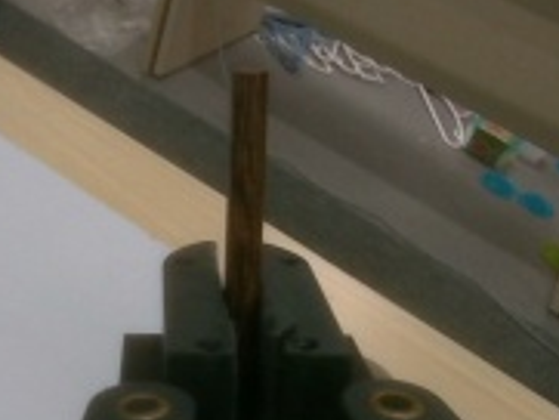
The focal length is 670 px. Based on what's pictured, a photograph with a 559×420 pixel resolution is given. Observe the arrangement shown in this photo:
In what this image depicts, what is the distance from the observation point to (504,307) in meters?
1.64

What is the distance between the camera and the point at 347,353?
0.253 ft

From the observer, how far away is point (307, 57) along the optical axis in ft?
7.48

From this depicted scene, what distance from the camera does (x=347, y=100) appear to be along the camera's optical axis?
84.71 inches

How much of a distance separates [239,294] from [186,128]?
1716mm

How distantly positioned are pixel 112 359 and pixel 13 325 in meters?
0.05

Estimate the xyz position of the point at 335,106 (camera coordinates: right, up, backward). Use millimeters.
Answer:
(157, 309, -2100)

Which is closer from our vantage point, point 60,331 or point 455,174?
point 60,331

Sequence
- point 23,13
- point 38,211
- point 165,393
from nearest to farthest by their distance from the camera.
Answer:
point 165,393 → point 38,211 → point 23,13

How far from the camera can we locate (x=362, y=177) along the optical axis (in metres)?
1.86

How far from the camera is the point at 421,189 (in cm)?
190.3

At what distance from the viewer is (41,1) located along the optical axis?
2.02 metres

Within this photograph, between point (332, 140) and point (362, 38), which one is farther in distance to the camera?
point (332, 140)

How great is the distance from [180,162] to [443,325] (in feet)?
2.35

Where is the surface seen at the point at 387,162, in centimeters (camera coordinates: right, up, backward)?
(29.1, 13.0, -195.7)

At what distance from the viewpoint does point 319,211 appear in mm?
1675

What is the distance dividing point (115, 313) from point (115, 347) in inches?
0.86

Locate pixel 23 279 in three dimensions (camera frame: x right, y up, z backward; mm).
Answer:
(-131, -35, -328)

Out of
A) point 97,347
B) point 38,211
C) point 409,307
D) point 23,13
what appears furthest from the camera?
point 23,13

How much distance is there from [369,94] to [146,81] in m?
0.74

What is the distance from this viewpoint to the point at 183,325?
0.08 m

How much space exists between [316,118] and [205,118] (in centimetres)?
34.9

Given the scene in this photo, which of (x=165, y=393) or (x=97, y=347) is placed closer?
(x=165, y=393)
